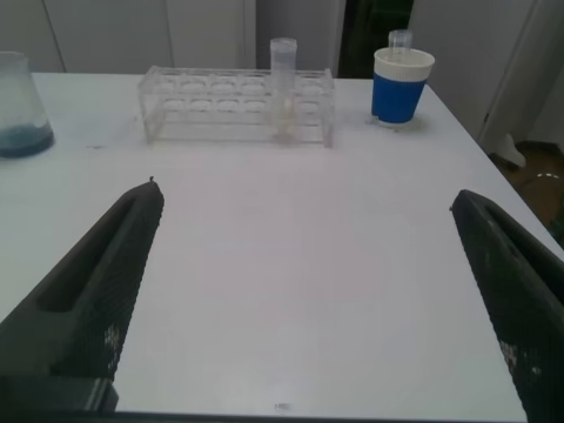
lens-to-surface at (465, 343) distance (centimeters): 27.8
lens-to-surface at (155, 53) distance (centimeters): 136.2
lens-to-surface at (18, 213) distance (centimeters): 37.5
